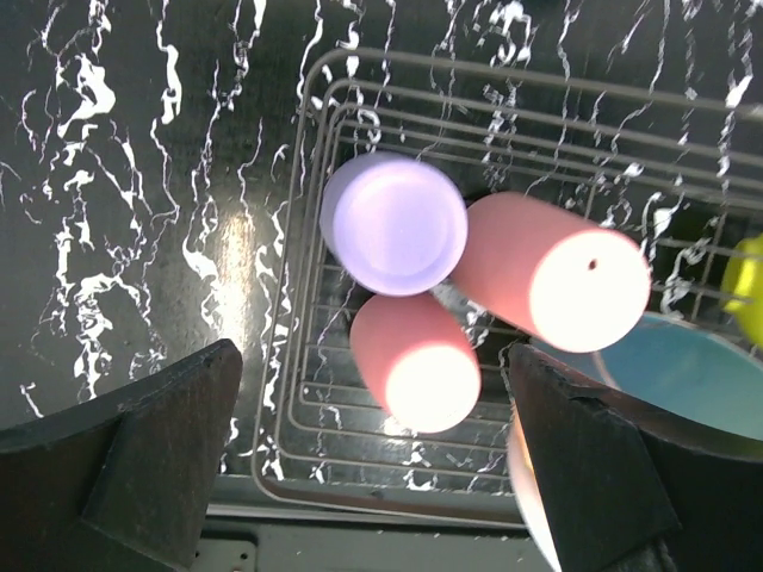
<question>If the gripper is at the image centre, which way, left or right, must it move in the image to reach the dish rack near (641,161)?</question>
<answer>right</answer>
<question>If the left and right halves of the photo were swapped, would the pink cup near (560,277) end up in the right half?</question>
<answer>no</answer>
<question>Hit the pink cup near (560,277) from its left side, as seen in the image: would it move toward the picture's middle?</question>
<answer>no</answer>
